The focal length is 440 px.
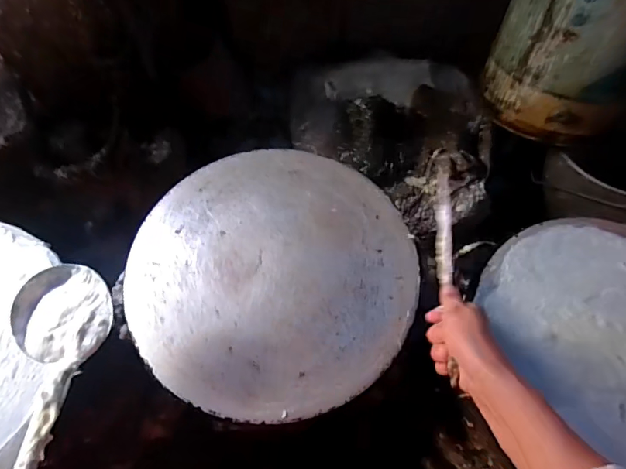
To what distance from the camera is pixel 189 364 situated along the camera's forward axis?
1.703 ft

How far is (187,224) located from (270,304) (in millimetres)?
166

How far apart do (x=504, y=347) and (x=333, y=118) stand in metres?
0.556

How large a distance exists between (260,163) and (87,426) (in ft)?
1.420

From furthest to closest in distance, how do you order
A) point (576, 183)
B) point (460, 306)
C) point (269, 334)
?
point (576, 183)
point (269, 334)
point (460, 306)

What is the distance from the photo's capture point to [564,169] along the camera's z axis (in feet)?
2.858

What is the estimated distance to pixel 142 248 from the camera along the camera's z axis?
59.0 centimetres

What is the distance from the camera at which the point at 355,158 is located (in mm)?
839

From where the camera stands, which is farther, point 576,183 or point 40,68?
point 576,183

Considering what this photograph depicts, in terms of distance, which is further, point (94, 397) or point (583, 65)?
point (583, 65)

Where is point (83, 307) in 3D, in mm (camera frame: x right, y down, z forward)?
(-227, 72, 439)

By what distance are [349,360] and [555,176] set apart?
0.657 meters

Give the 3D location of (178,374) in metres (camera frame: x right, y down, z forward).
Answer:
(-0.157, 0.164, 0.517)

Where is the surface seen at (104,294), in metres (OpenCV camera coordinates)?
(-0.210, 0.061, 0.447)

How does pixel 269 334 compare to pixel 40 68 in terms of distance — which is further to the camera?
pixel 40 68

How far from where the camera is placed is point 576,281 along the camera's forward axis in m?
0.553

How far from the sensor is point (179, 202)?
619 mm

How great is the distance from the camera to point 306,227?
595 millimetres

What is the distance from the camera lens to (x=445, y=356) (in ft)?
1.478

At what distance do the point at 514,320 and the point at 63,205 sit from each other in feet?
3.034

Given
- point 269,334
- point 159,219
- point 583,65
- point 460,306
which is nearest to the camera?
point 460,306

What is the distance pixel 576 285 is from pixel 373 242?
267 millimetres

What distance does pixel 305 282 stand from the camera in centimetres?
55.8
